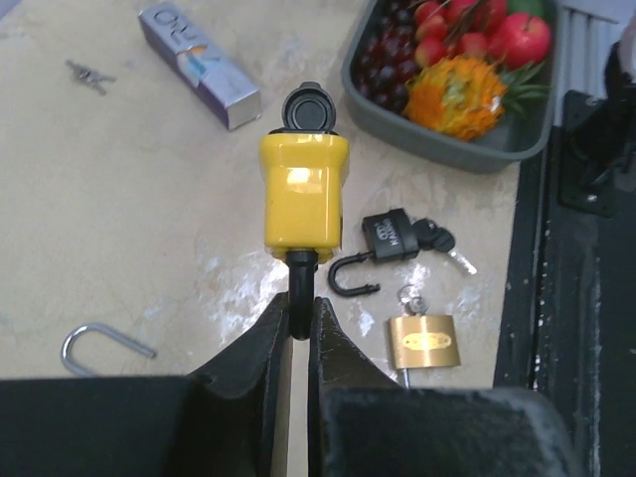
**Question:** From the camera's viewpoint, is the point at (608, 33) closer in than the point at (610, 58)?
**Answer:** Nope

**Question:** Which has more distance from the camera: the point at (561, 204) or the point at (1, 173)?
**Answer:** Farther: the point at (561, 204)

**Question:** How far off is the point at (466, 287) from whoever took this picture, in inches?
**Answer:** Close to 16.7 in.

**Question:** Which sits closer to the camera, the point at (566, 164) or the point at (618, 38), in this frame?
**Answer:** That would be the point at (566, 164).

**Question:** How much distance lies between the point at (466, 287) and the point at (618, 38), point to point, in inches?
**Answer:** About 21.2 in.

